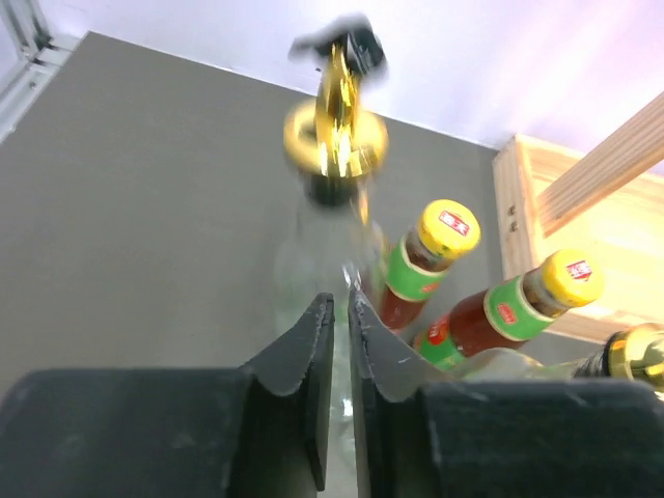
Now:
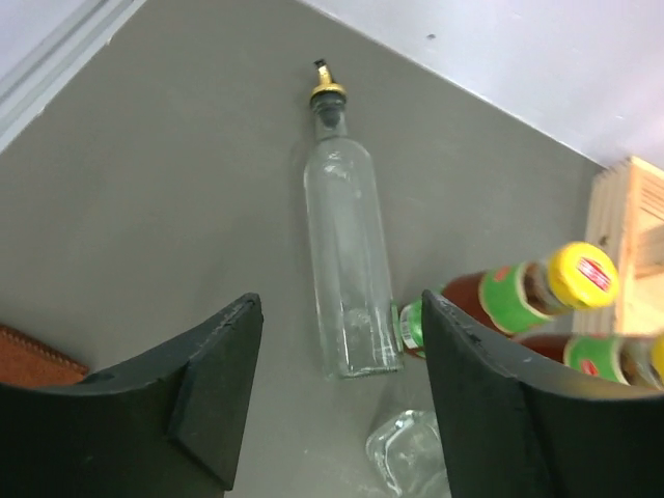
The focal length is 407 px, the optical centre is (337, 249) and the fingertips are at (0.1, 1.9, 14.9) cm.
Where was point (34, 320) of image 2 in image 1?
out of view
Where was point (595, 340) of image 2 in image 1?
[505, 285]
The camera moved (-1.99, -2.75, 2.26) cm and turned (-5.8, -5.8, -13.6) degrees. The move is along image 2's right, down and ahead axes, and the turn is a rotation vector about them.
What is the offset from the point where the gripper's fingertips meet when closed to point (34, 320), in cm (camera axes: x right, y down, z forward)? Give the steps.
In image 1: out of view, so can't triangulate
Depth ~ 29.0 cm
Right of the camera ~ -21.9 cm
Down from the camera ~ 5.1 cm
Offset = (right, down, depth) - fingertips = (-21.9, 5.1, 29.0) - (0.1, 1.9, 14.9) = (-22.0, 3.2, 14.1) cm
Would the fingertips close on that exact spot? no
